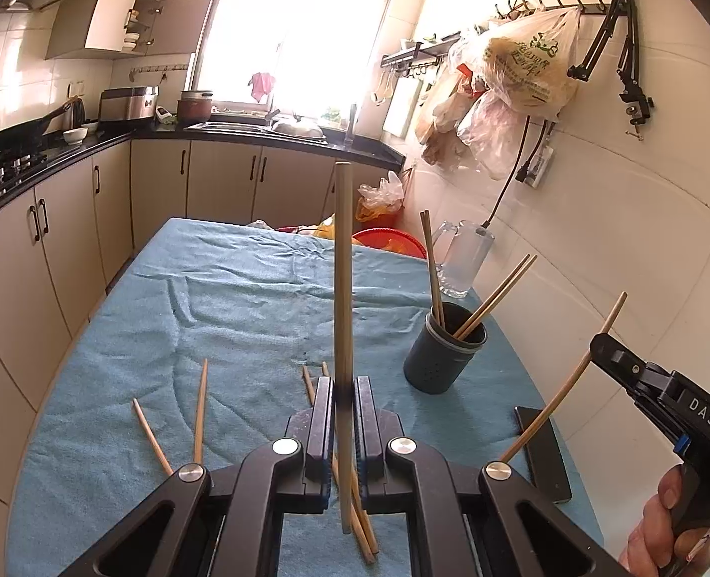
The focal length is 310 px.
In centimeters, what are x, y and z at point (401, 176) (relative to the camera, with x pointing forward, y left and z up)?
(147.9, -23.8, 56.9)

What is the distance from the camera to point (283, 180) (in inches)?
57.06

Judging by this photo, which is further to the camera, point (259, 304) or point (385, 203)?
point (385, 203)

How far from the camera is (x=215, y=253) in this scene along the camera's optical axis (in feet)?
1.694

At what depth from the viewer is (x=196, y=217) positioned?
1462 millimetres

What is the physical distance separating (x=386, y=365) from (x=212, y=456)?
0.838ft

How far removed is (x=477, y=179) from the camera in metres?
0.893

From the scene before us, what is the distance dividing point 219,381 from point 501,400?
39.9 cm

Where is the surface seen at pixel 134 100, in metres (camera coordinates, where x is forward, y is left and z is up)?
(1.002, 1.066, 0.955)

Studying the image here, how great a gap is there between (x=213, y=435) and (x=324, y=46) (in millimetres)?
2157

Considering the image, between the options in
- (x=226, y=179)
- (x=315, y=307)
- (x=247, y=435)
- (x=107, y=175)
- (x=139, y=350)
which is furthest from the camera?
(x=226, y=179)

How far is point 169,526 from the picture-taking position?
0.136 feet

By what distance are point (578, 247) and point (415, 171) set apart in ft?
3.125

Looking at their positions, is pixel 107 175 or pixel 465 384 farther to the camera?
pixel 107 175

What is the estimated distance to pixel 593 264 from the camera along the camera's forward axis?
0.480 metres

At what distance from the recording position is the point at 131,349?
0.294 metres

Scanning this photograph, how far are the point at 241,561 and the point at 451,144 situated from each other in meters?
1.206

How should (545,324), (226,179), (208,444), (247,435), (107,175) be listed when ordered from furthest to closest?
(226,179) → (107,175) → (545,324) → (247,435) → (208,444)

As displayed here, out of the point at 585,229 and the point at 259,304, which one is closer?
the point at 259,304

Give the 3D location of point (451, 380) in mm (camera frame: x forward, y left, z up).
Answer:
(381, -129, -121)

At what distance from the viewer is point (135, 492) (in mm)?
171

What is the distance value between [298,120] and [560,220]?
1450 millimetres

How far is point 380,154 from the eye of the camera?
5.157 feet
